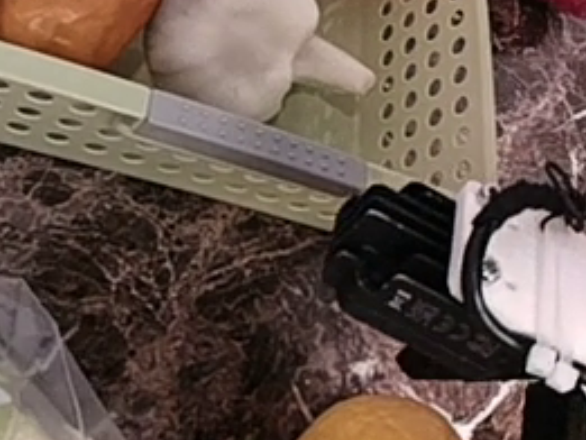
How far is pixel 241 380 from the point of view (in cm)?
30.7

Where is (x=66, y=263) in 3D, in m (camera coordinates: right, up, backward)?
(-0.085, -0.016, -0.280)

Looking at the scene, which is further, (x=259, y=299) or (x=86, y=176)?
(x=259, y=299)

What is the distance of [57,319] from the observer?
0.272 m

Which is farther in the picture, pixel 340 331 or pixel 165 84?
pixel 340 331

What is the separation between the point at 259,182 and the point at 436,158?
0.263 ft

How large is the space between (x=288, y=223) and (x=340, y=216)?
150 millimetres

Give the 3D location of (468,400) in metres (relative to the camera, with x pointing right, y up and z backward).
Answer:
(0.089, -0.088, -0.372)

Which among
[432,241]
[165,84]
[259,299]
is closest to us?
[432,241]

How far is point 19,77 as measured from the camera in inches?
7.93

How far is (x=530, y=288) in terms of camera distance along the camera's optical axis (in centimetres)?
17.9

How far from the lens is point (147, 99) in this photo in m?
0.221

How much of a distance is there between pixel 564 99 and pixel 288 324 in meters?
0.277

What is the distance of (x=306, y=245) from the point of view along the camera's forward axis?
0.342 metres

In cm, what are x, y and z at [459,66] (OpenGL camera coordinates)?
(7.2, 6.7, -32.5)

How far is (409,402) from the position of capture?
28.9 cm

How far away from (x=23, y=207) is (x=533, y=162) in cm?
30.3

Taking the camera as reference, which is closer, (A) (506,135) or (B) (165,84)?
(B) (165,84)

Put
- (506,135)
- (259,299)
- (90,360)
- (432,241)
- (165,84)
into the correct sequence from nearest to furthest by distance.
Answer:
(432,241)
(90,360)
(165,84)
(259,299)
(506,135)

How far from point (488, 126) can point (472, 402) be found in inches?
5.75

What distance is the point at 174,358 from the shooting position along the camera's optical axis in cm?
29.3

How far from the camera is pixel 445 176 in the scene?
1.030 feet

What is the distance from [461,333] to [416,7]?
0.727ft
